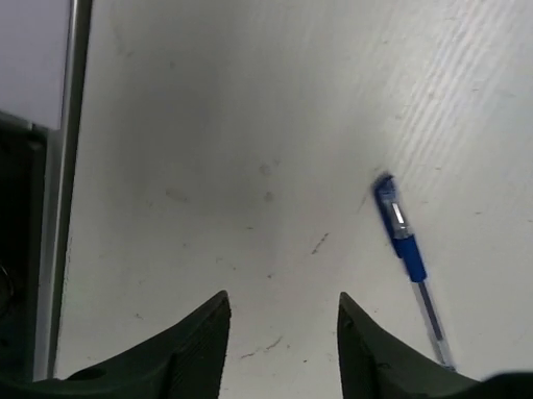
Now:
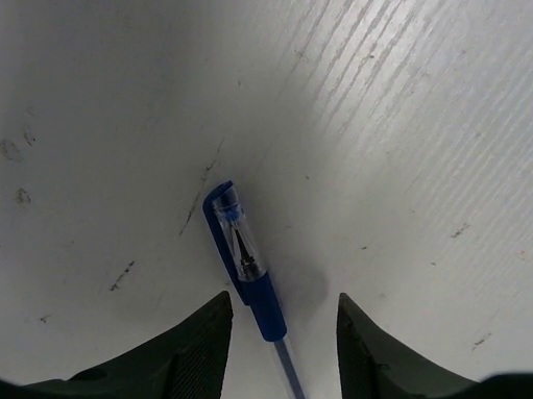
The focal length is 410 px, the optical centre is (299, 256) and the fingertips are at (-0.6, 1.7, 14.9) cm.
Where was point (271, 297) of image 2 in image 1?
[416, 250]
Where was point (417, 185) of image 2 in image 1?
[513, 167]
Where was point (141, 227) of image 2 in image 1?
[334, 210]
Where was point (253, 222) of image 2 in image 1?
[405, 200]
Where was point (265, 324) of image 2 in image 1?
[413, 270]
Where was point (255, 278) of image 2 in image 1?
[407, 236]
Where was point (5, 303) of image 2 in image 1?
[250, 266]
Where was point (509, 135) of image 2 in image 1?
out of view
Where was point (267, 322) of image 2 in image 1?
[414, 268]
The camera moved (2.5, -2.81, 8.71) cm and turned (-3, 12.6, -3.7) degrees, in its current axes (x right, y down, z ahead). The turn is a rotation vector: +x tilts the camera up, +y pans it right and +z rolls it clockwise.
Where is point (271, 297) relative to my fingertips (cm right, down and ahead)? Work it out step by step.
In image 1: (416, 250)
Lens distortion: small
Corrected for the turn = (416, 250) rotated by (3, -12.6, 3.7) degrees = (324, 233)
Parallax in y = 233 - 297 = -64 px
Pixels from centre = 233 - 256 = -23 px
Depth = (focal length × move down - pixels from centre × move ahead) / parallax = (410 × (-2.81) - (-23) × 8.71) / (-64) = (-1152.1 - (-200.33)) / (-64) = -951.77 / (-64) = 14.9 cm
Right of the camera = (x - centre x) × depth / focal length = (271 - 299) × 14.9 / 410 = -1.0 cm
Down from the camera = (y - centre y) × depth / focal length = (297 - 256) × 14.9 / 410 = 1.5 cm
Offset = (right, down, depth) - fingertips = (-1.0, 1.5, 14.9) - (-0.6, 1.7, 14.9) = (-0.4, -0.2, 0.0) cm
Would closing now pinch that exact spot? yes
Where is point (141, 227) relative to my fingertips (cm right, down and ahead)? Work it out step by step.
In image 1: (334, 210)
Lens distortion: small
Corrected for the turn = (334, 210) rotated by (3, -12.6, 3.7) degrees = (247, 187)
Parallax in x = 247 - 141 = 106 px
Pixels from centre = 247 - 299 = -52 px
Depth = (focal length × move right - pixels from centre × move ahead) / parallax = (410 × 2.5 - (-52) × 8.71) / 106 = (1025 - (-452.92)) / 106 = 1477.92 / 106 = 13.9 cm
Right of the camera = (x - centre x) × depth / focal length = (141 - 299) × 13.9 / 410 = -5.4 cm
Down from the camera = (y - centre y) × depth / focal length = (227 - 256) × 13.9 / 410 = -1.0 cm
Offset = (right, down, depth) - fingertips = (-5.4, -1.0, 13.9) - (-0.6, 1.7, 14.9) = (-4.8, -2.7, -1.0) cm
Would closing now pinch that exact spot? no
